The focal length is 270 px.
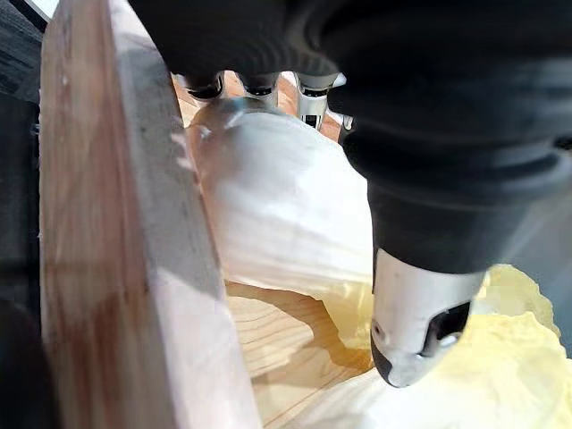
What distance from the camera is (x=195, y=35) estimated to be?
0.07m

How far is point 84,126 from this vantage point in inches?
3.46

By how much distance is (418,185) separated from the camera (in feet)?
0.18

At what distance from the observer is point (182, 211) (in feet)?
0.21

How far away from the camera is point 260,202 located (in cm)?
10.1

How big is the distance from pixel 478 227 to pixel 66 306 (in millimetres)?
111

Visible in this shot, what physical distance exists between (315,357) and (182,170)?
10.0 centimetres

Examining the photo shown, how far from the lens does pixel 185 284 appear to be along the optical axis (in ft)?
0.18

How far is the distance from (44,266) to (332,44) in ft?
0.39

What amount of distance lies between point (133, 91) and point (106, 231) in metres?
0.04

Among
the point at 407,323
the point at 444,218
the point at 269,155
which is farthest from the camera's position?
the point at 269,155

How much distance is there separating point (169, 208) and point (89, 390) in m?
0.05

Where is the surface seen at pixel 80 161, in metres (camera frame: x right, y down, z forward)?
(-0.069, -0.020, 0.087)

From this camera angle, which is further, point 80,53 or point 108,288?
point 80,53

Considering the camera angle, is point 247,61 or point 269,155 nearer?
point 247,61

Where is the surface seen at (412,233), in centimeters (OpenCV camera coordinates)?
(2.8, 0.3, 6.3)

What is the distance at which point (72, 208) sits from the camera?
8.6 cm

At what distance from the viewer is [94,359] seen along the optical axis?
67 millimetres

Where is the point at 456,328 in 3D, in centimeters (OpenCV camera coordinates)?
(4.5, 2.9, 7.5)

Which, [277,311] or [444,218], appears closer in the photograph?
[444,218]

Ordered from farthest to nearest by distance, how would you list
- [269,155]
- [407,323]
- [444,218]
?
[269,155]
[407,323]
[444,218]

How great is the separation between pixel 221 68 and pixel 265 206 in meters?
0.05

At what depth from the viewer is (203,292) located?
0.06 m
